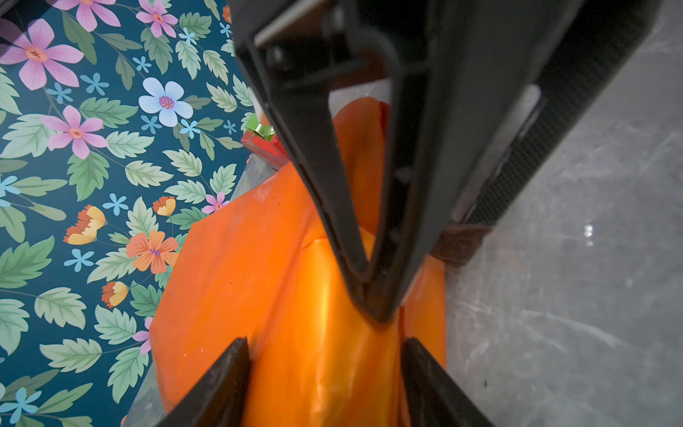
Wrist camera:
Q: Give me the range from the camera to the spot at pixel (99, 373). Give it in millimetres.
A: The depth is 384 millimetres.
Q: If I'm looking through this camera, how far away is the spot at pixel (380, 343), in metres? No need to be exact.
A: It's about 0.07 metres away.
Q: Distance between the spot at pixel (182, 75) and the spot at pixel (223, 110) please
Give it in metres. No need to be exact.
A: I get 0.09 metres.
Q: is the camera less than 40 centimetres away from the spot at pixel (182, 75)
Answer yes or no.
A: No
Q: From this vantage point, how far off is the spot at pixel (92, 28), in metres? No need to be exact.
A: The spot at pixel (92, 28) sits about 0.41 metres away.
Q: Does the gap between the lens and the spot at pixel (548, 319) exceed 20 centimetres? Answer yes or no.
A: No
